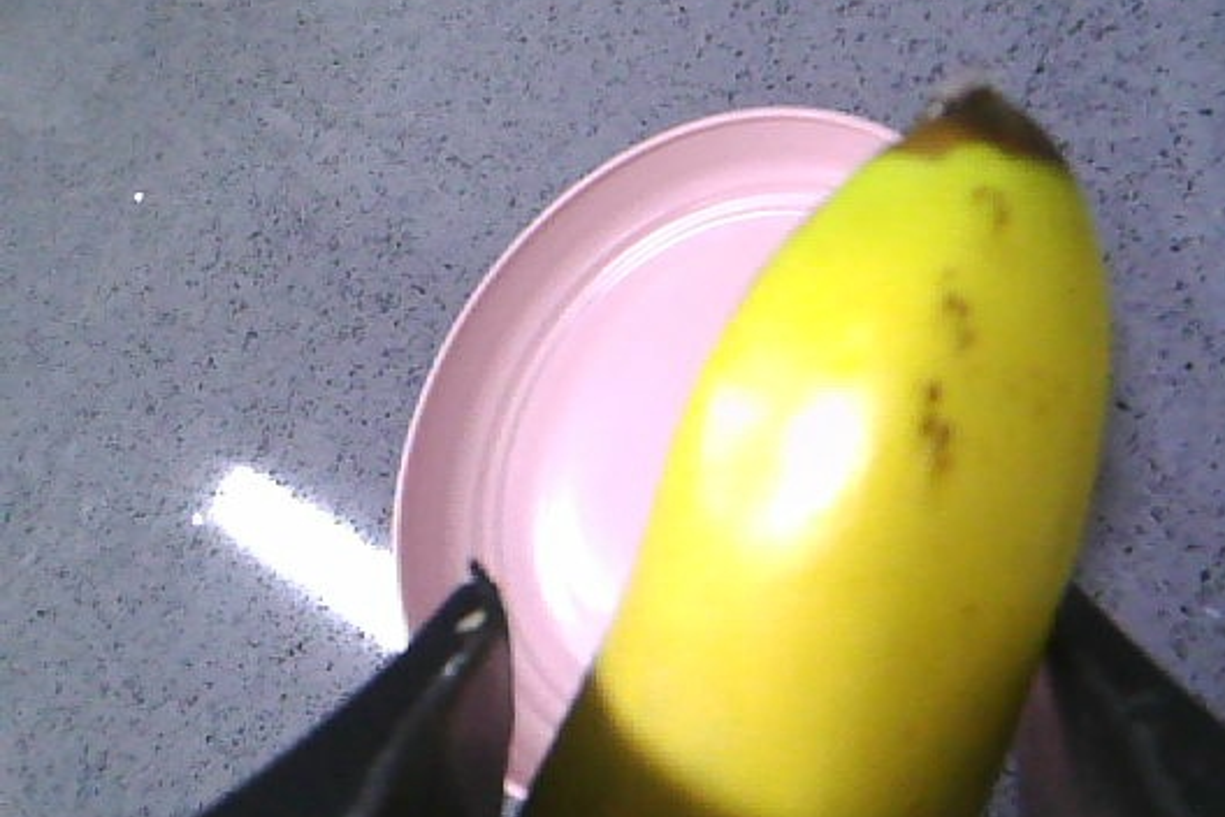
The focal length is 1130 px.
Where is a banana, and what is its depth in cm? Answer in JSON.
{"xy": [776, 760], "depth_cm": 8.9}
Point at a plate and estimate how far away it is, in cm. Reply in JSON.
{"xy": [564, 372], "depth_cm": 35.8}
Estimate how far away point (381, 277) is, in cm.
43.0
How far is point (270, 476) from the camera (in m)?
0.41
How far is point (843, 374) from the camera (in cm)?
8.8
